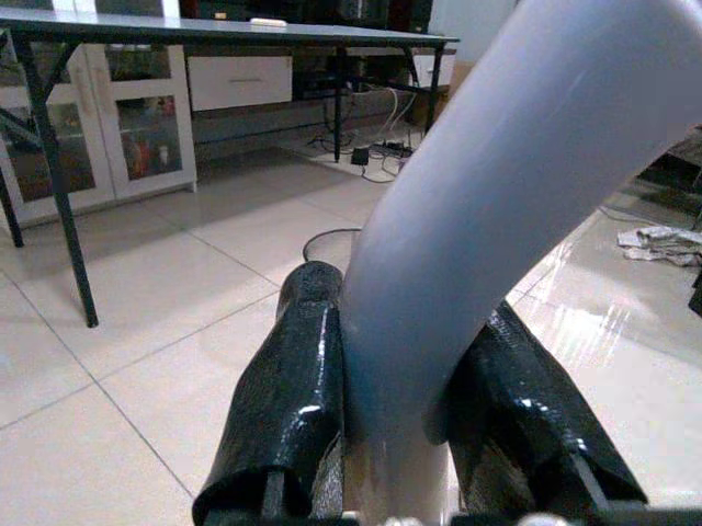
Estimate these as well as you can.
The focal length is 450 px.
Input: What is the distance between the camera and the point at 397,412 (cm)?
Output: 6.9 cm.
Input: If I'm looking through this camera, how far away is the point at 456,320 (cm)?
Output: 6.0 cm.
Input: depth of the point at 323,272
(Unit: cm)
Output: 9.8 cm.
Input: Do you think the point at 68,506 or the point at 347,300 is closer to the camera?
Output: The point at 347,300.
Input: So how far away from us is the point at 103,414 in this picture (cm)?
Output: 84.3 cm.
